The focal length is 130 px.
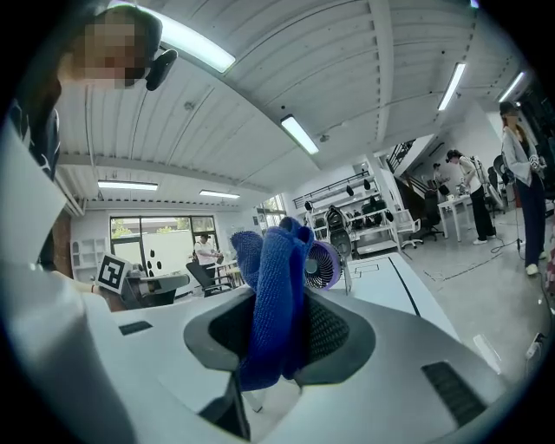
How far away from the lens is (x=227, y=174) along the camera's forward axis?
10.200 feet

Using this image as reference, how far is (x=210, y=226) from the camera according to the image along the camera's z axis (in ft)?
15.736

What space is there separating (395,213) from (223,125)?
3.770m

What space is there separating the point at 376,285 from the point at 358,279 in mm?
86

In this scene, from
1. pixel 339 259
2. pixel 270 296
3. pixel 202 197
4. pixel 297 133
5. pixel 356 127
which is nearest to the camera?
pixel 270 296

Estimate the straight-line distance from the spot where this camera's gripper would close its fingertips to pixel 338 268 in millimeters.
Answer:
269

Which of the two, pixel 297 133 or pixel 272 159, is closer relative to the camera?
pixel 297 133

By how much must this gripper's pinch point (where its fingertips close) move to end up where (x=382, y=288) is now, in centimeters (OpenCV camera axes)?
(30.3, 13.5, 19.2)

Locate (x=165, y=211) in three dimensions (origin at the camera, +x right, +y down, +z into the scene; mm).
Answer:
(-3764, -400, 3466)

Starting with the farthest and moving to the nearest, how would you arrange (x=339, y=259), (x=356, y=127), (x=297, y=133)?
(x=356, y=127) > (x=297, y=133) > (x=339, y=259)

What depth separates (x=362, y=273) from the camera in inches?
17.57

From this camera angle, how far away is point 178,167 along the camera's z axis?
221.6 cm

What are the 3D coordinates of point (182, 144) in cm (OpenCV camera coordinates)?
(-167.4, -135.4, 173.3)

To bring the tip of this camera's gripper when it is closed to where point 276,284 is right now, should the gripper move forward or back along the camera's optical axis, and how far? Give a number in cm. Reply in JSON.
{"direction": "back", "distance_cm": 2.9}

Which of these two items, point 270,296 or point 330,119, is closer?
point 270,296

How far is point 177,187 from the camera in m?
2.908

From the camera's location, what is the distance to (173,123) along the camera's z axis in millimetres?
1298

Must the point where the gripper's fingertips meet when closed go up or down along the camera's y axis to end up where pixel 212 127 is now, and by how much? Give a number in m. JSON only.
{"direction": "up", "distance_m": 1.562}

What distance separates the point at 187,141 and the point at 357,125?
132.54 inches

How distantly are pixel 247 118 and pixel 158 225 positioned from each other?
4.103 m

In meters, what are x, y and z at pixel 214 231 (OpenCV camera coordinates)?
(-2.622, 0.344, 4.902)

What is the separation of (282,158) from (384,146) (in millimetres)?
2876

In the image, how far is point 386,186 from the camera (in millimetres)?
2668

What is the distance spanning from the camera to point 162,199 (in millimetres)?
3113

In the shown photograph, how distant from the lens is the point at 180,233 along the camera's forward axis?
3869 millimetres

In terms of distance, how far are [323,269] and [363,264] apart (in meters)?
0.330

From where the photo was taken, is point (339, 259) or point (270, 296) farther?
point (339, 259)
